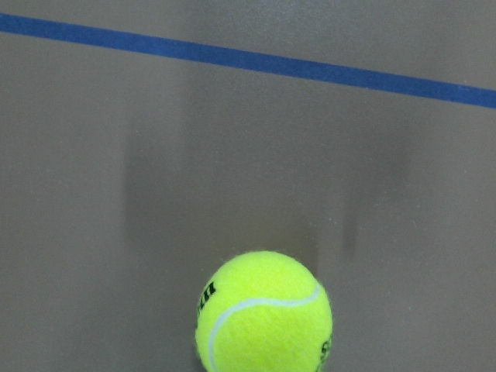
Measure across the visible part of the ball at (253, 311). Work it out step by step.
Actual size ≈ 6.4 cm
Edges: (197, 311), (331, 311)
Apparent size = 331 − 197 = 134 px
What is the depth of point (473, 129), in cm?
21.1
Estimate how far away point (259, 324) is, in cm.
15.2
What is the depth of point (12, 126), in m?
0.21
